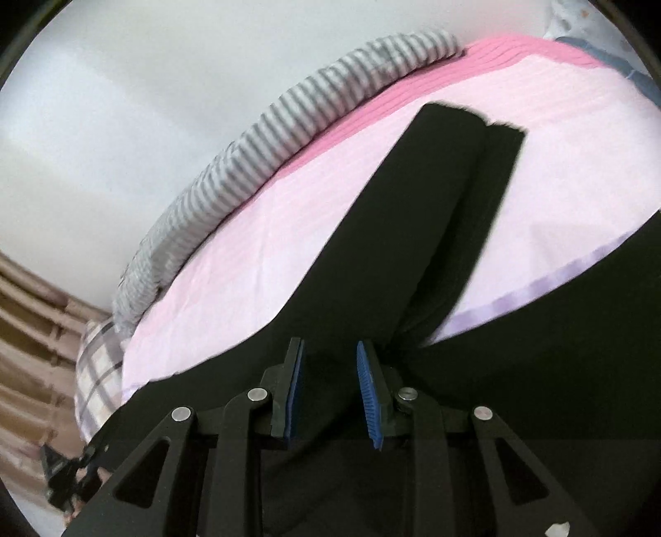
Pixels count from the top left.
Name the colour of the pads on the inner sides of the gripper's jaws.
The pads are blue.
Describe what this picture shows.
A wrist or hand-held camera looks past two black gripper jaws at a black piece of fabric lying on a pale pink sheet, with a long striped cushion or roll along the far edge by a white wall.
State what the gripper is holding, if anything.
Nothing; its jaws are open.
If you measured straight from the surface at <529, 210> to the surface at <533, 260> with a ruler, what would you get?
33 mm
